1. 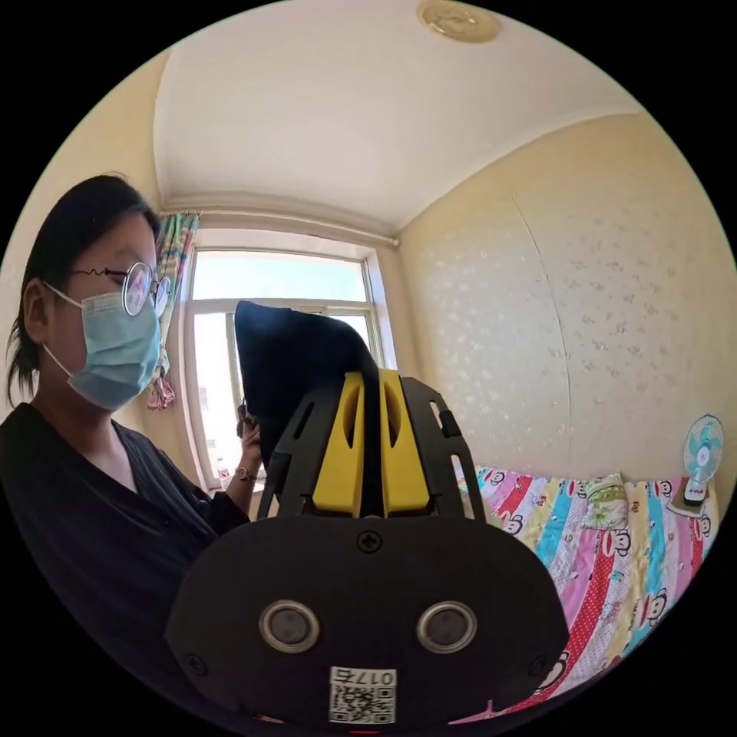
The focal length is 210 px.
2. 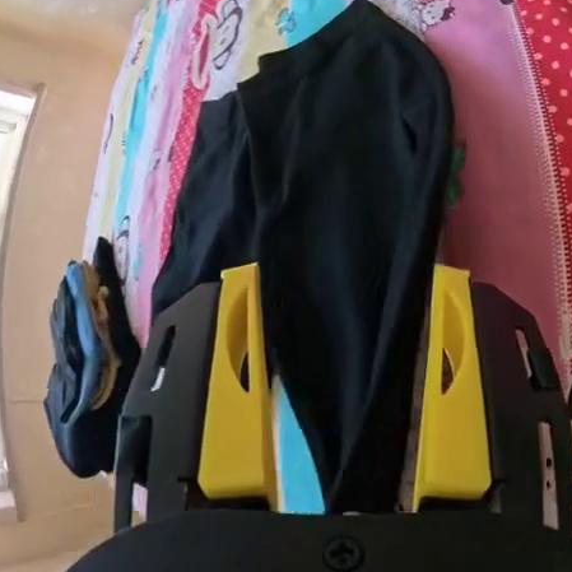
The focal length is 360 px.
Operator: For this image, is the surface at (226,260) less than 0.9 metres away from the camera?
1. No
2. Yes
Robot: 2
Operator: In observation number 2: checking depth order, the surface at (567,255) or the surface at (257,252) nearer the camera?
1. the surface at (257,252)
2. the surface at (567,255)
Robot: 2
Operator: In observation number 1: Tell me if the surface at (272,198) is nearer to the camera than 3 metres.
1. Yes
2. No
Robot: 1
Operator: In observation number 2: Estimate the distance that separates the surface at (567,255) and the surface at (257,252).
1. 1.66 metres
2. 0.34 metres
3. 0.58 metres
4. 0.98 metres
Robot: 2
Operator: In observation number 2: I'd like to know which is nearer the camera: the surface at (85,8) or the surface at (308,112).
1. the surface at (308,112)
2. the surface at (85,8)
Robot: 1
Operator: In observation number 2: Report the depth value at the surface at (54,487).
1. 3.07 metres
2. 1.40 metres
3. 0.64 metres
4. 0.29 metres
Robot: 2
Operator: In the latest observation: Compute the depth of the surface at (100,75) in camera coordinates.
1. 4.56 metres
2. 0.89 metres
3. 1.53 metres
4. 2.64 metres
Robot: 3
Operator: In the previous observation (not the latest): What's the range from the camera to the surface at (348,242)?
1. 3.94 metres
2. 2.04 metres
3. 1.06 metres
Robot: 2
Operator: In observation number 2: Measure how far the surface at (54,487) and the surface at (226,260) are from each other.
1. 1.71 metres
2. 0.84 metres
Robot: 1
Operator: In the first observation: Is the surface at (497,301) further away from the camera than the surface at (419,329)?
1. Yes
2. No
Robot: 2
